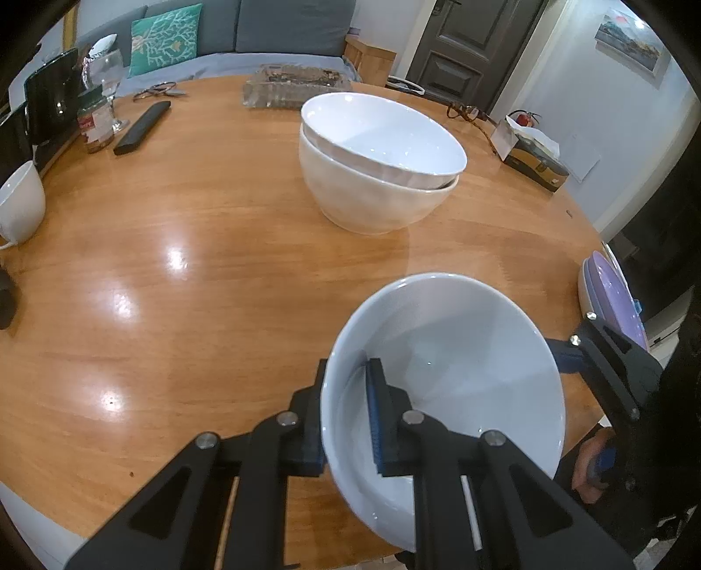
nearer item, the tissue box @ (532, 154) vs the round wooden table @ (175, 263): the round wooden table
proximity winner the white bowl @ (460, 364) vs the point at (496, 141): the white bowl @ (460, 364)
lens-to-point at (316, 513) distance: 10 cm
measured depth of the point at (488, 105): 162 cm
straight-line distance the point at (549, 412) to the tissue box @ (532, 154): 47 cm
distance camera to the point at (296, 365): 14 cm
